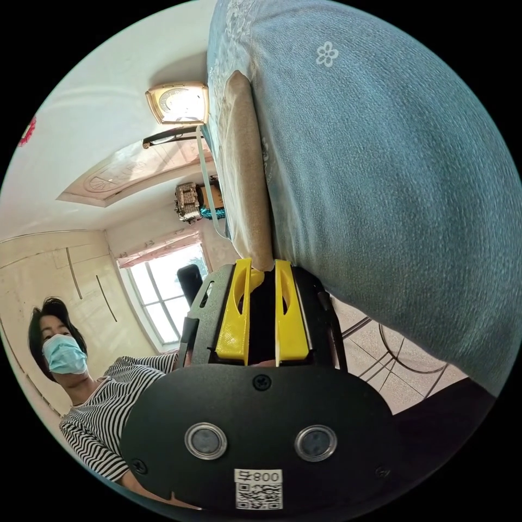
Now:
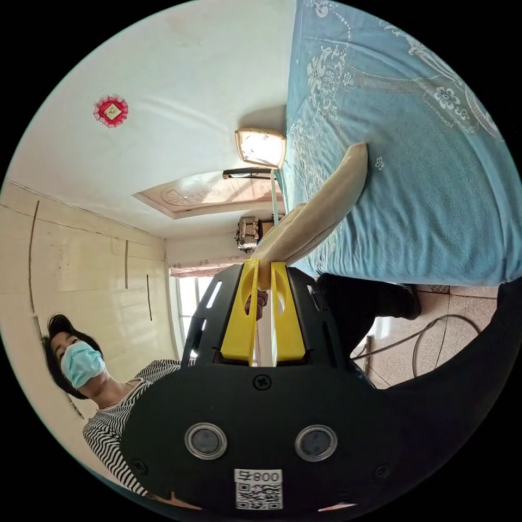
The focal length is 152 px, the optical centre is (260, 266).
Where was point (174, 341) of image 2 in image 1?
[146, 334]
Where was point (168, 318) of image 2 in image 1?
[131, 312]
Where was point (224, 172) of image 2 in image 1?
[145, 141]
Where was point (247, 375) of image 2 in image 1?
on the gripper
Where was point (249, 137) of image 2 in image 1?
[163, 95]
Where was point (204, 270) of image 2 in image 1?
[151, 252]
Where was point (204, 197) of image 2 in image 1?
[131, 174]
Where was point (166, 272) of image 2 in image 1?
[115, 265]
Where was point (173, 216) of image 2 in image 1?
[103, 204]
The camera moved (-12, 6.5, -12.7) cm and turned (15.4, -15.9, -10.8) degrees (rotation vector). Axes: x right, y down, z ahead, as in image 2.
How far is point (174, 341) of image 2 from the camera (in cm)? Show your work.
Match in image 1: (146, 334)
Lens distortion: too large to triangulate
Depth ≈ 326.2 cm
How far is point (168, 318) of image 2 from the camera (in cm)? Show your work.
Match in image 1: (131, 312)
Lens distortion: too large to triangulate
Depth ≈ 326.2 cm
